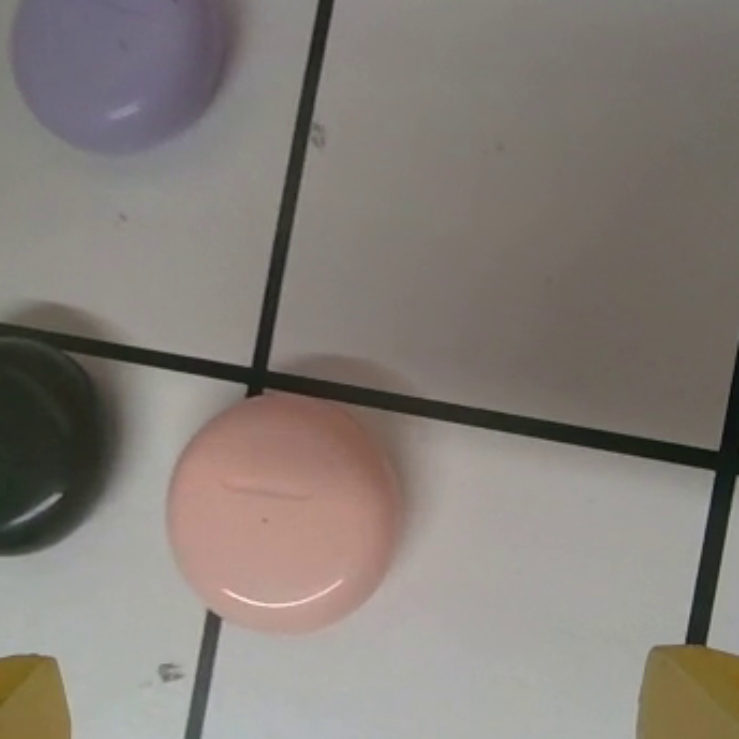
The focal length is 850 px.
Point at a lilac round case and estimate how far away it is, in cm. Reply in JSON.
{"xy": [121, 35], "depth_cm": 18.3}
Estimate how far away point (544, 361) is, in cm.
17.6
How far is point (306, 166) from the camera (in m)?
0.192
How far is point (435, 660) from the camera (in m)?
0.178
